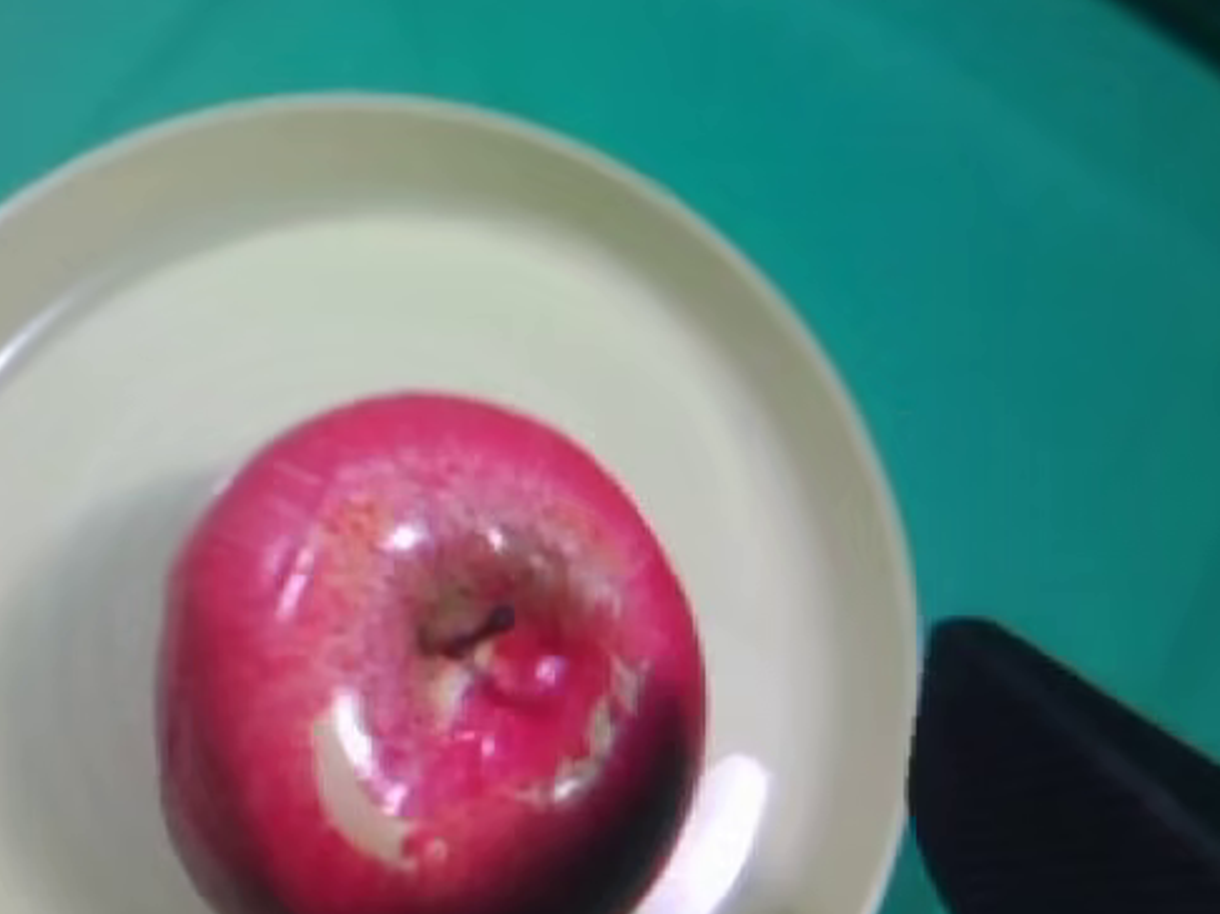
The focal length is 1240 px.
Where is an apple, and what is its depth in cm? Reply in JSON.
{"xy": [435, 691], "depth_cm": 14.8}
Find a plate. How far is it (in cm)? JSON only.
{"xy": [134, 350], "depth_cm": 22.9}
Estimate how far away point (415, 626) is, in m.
0.150
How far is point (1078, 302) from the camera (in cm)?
26.5
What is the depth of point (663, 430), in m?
0.237
